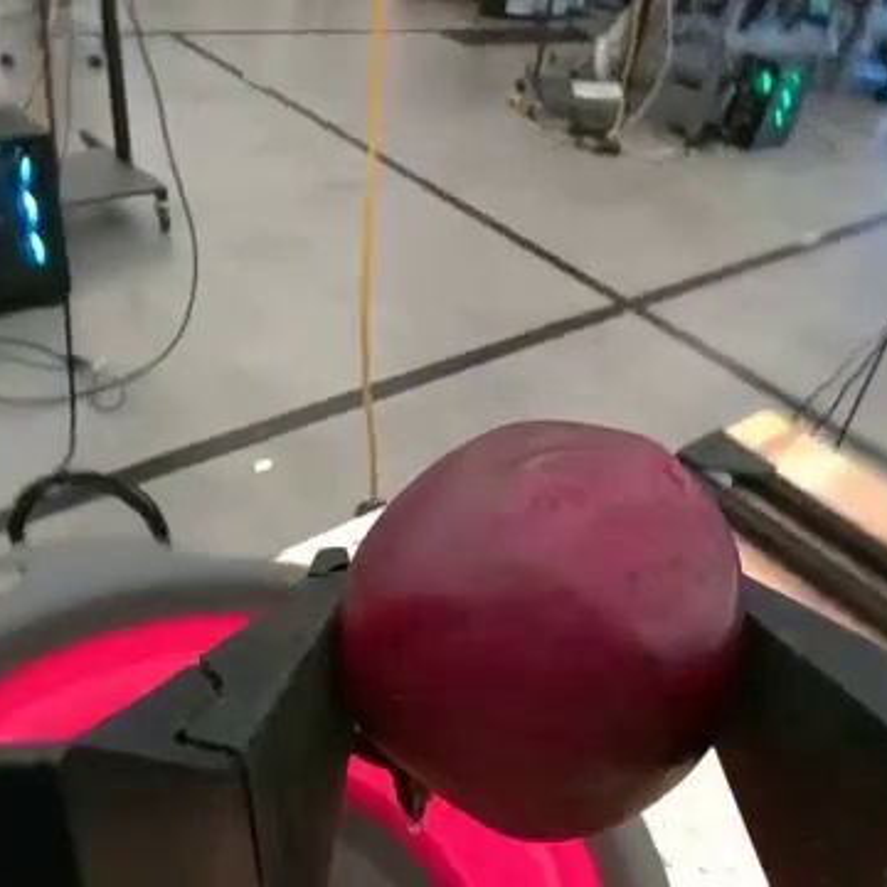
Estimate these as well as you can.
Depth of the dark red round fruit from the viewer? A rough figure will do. approximately 3 inches
